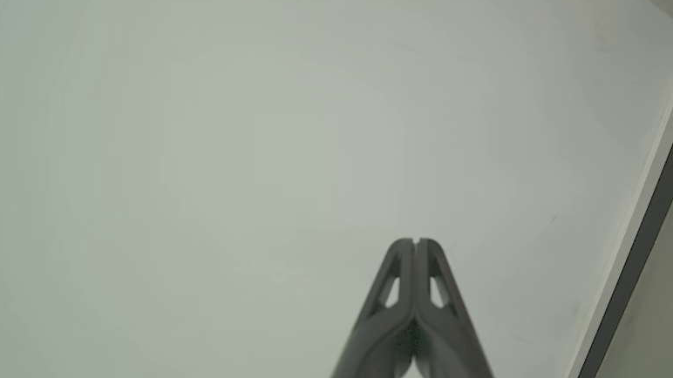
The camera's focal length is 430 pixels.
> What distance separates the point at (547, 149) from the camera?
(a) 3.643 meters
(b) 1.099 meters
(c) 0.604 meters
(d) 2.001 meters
(c) 0.604 meters
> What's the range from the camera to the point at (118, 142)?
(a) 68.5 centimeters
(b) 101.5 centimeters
(a) 68.5 centimeters
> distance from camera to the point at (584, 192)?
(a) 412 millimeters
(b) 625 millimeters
(b) 625 millimeters
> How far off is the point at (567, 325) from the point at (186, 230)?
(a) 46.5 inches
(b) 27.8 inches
(b) 27.8 inches
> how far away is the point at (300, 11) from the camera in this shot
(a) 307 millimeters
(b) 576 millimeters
(b) 576 millimeters
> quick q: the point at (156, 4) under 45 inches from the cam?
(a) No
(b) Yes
(b) Yes
